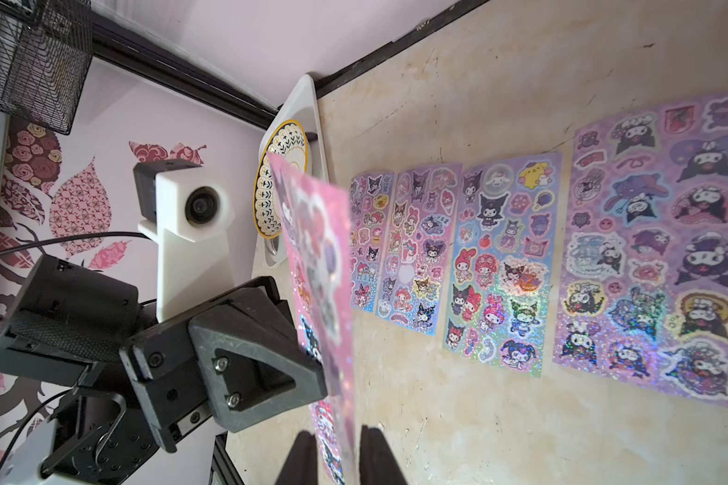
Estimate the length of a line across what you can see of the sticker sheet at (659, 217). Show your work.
Real size ≈ 16.9 cm
Opposite edges: (645, 385), (670, 103)
Size in the image = √((670 - 645)² + (385 - 103)²) = 283 px
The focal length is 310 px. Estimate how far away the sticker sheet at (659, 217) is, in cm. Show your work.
Depth = focal length × real size / size in the image = 310 × 16.9 / 283 = 18.5 cm
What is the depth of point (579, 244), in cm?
23.3
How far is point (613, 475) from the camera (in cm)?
20.4
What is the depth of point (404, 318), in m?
0.349
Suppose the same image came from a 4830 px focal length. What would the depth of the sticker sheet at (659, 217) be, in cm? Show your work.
Depth = focal length × real size / size in the image = 4830 × 16.9 / 283 = 288.4 cm
